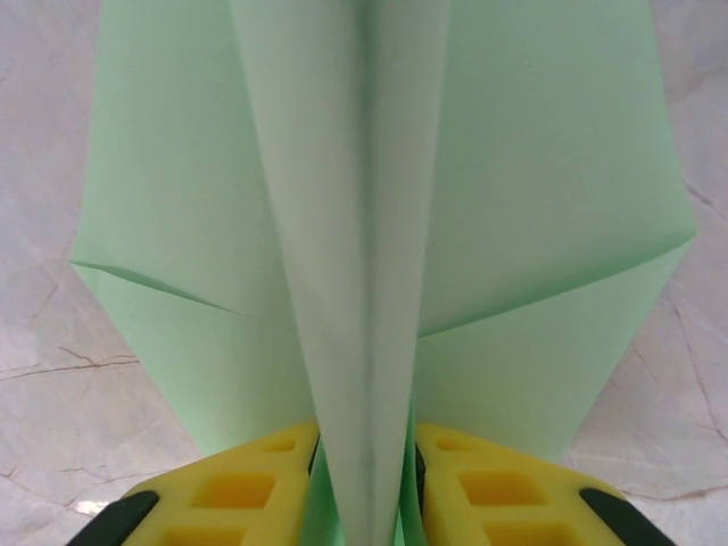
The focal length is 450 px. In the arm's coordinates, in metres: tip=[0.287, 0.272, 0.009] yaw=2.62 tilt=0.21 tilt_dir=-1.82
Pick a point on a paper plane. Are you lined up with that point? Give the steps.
Paper plane: pixel (364, 205)
Going straight down, the gripper lands at: (365, 443)
Error right in the picture ≈ 0.001 m
Error up in the picture ≈ 0.049 m
Picture right, in the arm's axes = (cos(yaw), sin(yaw)) = (cos(2.62), sin(2.62)) = (-0.867, 0.498)
Picture up, in the arm's axes = (-sin(yaw), cos(yaw)) = (-0.498, -0.867)
Move = error right · picture right + error up · picture up = 0.001 · (-0.867, 0.498) + 0.049 · (-0.498, -0.867) = (-0.025, -0.042) m
Goal = tip + move = (0.287, 0.272) + (-0.025, -0.042) = (0.262, 0.230) m
Distance to move = √((-0.025)² + (-0.042)²) = 0.049 m
Lined up (within 0.02 m)? 0.049 ≥ 0.02, so no
